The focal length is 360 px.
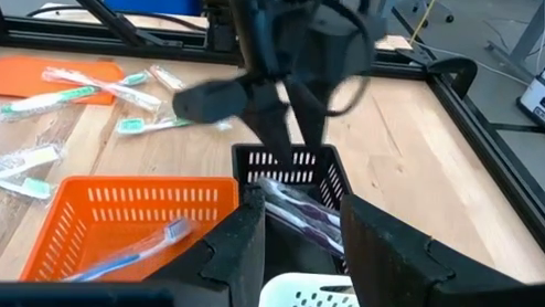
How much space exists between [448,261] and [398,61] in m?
0.652

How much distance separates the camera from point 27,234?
0.322m

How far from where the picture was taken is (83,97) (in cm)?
47.6

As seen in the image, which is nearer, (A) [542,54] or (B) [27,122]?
(B) [27,122]

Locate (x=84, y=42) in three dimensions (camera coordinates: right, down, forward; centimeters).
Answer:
(-30.0, -17.7, 55.7)

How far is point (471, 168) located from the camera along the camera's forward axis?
1.544ft

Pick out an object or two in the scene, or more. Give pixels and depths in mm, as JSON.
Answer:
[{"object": "white bin", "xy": [310, 306], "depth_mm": 240}]

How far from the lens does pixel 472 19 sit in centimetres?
347.9

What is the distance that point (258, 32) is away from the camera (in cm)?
24.9

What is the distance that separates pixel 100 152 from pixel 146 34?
0.253m

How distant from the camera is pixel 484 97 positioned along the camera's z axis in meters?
2.346

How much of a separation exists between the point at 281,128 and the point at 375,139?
250 millimetres

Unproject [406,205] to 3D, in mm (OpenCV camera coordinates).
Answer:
(152, 59, 407)

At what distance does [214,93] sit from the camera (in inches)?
9.23

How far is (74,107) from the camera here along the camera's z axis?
18.25 inches

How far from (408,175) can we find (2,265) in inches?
17.00

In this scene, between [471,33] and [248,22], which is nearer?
[248,22]

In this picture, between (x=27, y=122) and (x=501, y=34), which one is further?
(x=501, y=34)
